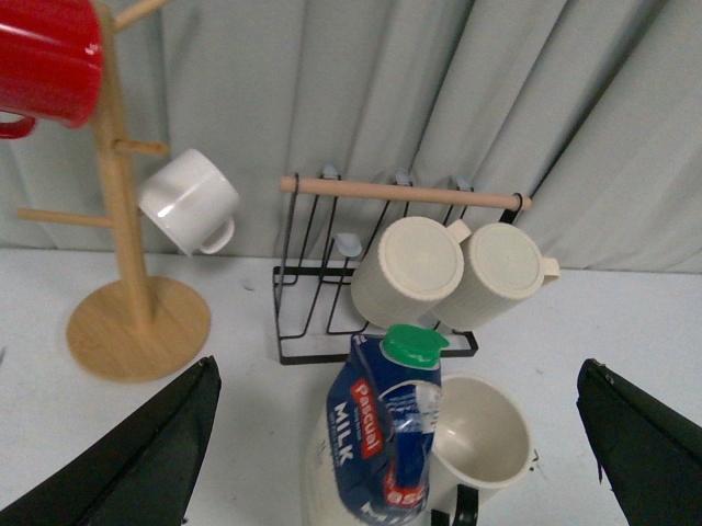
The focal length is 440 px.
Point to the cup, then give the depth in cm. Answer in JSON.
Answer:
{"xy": [484, 432], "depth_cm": 38.2}

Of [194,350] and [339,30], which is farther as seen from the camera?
[194,350]

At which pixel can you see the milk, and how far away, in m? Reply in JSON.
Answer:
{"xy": [377, 438], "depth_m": 0.248}

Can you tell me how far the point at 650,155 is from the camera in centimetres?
48.3

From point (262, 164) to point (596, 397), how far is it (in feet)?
1.226

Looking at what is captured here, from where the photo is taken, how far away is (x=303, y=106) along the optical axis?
1.279 feet

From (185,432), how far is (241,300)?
41.3 cm

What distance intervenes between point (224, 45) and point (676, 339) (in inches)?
26.45

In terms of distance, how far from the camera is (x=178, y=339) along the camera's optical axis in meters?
0.418

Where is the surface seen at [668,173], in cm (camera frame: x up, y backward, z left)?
(11.4, -51.3, -37.6)

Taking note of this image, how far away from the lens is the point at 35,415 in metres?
0.354

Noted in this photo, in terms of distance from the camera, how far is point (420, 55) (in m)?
0.374

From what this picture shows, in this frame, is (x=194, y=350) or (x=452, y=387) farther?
(x=194, y=350)

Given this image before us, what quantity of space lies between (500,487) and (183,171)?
1.089ft

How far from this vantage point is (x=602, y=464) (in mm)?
91

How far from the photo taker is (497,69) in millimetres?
381

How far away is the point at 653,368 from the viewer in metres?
0.555

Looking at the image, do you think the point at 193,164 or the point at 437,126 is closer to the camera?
the point at 193,164

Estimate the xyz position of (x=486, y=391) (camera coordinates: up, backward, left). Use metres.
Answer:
(-0.104, -0.370, -0.115)
